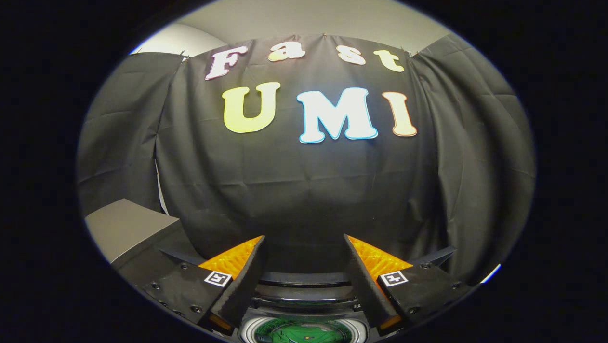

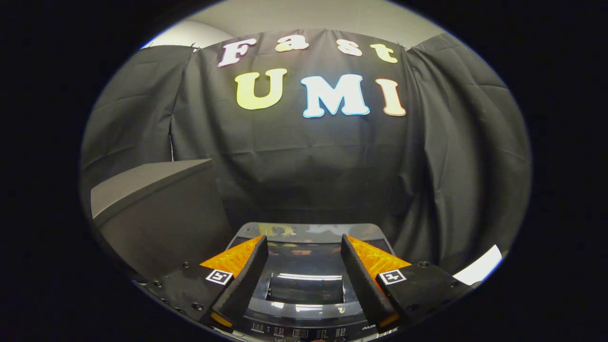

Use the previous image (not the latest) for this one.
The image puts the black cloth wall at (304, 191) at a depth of 691 millimeters.
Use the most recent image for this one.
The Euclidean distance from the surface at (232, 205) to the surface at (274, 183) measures 341 millimeters.
